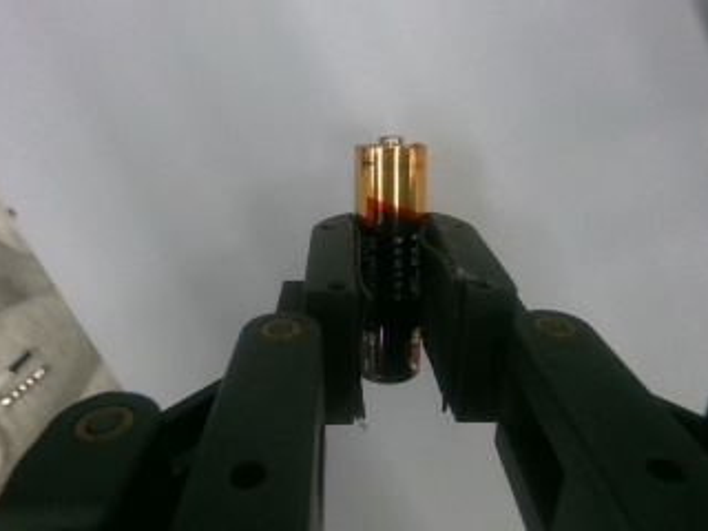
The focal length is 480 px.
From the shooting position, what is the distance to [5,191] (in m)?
0.127

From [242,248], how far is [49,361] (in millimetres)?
137

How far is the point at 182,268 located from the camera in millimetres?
127

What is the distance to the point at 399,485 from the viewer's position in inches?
5.22

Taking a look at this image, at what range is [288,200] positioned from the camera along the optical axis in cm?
12.0

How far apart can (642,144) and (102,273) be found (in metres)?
0.138

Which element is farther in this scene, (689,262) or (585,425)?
(689,262)

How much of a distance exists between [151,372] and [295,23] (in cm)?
9.9

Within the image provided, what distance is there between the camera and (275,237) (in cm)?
12.2

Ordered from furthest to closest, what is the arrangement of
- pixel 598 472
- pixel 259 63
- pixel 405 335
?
pixel 259 63 → pixel 405 335 → pixel 598 472

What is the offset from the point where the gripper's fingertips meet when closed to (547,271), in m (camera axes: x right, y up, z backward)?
(0.038, 0.005, -0.004)

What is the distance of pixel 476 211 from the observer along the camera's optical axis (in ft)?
0.378

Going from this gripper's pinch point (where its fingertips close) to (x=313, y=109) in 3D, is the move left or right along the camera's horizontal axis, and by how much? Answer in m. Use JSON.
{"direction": "left", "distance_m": 0.018}

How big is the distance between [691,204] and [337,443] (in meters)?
0.106

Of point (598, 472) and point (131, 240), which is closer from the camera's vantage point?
point (598, 472)

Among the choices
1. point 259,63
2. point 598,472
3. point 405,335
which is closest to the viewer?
point 598,472

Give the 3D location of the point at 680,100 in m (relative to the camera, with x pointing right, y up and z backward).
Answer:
(0.072, 0.036, -0.105)

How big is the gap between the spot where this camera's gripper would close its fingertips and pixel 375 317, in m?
0.021

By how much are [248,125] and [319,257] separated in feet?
0.166

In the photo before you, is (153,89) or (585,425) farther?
(153,89)

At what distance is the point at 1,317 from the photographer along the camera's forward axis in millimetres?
193

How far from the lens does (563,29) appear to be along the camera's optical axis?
0.105 metres

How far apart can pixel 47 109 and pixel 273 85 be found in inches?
2.34

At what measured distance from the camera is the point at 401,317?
0.300ft

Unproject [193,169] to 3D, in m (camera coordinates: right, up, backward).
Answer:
(-0.040, 0.024, -0.121)

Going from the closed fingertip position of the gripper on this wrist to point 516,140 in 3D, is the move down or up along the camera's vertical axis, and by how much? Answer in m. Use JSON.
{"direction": "up", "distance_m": 0.035}

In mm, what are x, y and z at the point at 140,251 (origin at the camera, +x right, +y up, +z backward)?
(-56, 4, -127)
